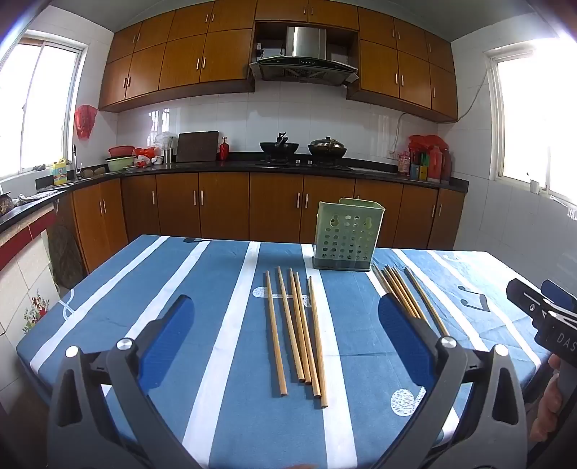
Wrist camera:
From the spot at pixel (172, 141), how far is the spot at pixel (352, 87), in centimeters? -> 177.8cm
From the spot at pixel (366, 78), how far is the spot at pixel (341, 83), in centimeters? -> 31.4cm
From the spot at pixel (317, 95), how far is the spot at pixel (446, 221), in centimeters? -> 167.0cm
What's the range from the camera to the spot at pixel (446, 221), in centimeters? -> 163.7cm
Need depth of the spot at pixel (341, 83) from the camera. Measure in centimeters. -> 165.9cm
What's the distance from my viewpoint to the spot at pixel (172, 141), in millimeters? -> 1837mm
